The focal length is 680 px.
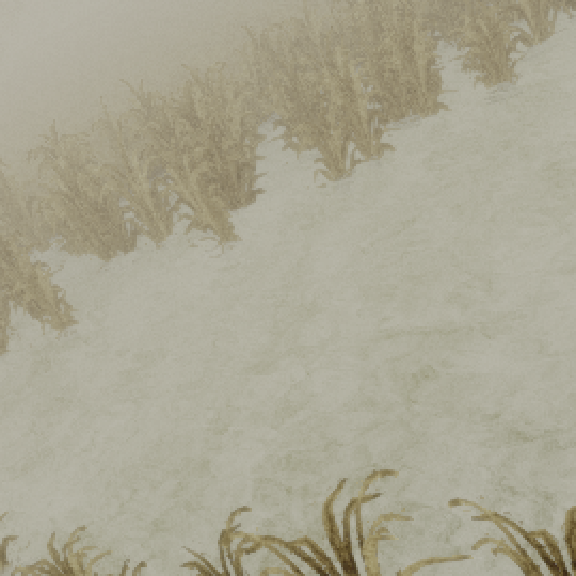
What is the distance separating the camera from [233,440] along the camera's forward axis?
684 cm

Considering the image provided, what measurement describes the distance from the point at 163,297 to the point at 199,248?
1.15 m

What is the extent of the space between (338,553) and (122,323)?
21.7 ft

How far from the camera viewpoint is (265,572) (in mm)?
3600

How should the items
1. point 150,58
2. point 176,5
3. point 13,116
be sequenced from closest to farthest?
point 150,58
point 13,116
point 176,5

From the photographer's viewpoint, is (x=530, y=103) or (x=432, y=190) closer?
(x=432, y=190)

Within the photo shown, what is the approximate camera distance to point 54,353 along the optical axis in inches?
368

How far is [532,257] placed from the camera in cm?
742

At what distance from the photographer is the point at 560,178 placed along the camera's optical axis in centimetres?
846

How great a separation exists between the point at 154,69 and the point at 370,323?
55.1ft

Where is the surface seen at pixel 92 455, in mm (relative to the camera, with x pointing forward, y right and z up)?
(7365, -2166, -1830)

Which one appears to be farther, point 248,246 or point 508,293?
point 248,246

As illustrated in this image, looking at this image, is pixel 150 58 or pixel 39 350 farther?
pixel 150 58

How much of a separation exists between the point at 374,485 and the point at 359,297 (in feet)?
8.93

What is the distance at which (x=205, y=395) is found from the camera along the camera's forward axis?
7.55 metres

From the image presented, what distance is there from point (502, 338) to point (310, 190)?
4643 mm

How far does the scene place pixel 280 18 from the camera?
19.1m

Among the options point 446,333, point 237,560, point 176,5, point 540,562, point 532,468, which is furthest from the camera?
point 176,5

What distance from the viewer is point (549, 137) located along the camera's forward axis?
9274mm

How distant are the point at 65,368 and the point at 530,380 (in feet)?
19.0

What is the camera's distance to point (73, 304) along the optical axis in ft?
33.8

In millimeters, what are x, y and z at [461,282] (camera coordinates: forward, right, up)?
(7528, 1804, 73)

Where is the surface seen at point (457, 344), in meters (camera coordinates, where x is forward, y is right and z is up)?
(6.76, 1.57, -0.52)
